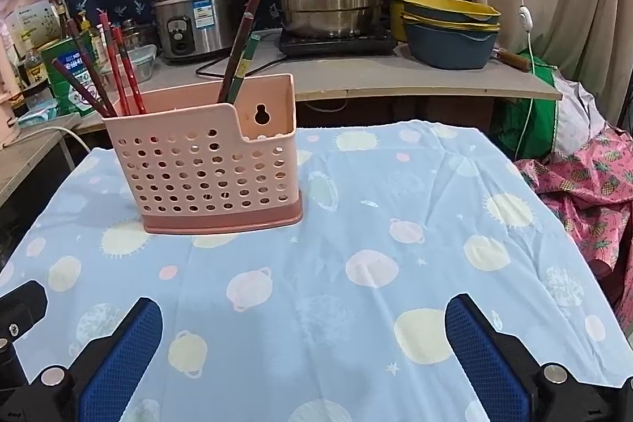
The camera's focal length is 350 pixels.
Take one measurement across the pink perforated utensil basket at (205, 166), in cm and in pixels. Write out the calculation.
Actual size ~ 15.9 cm
Edges: (196, 84), (214, 233)
Size in the image = sqrt((214 - 196)**2 + (233 - 84)**2) = 150 px
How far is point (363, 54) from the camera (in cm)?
78.6
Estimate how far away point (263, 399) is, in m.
0.224
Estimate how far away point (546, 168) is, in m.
0.749
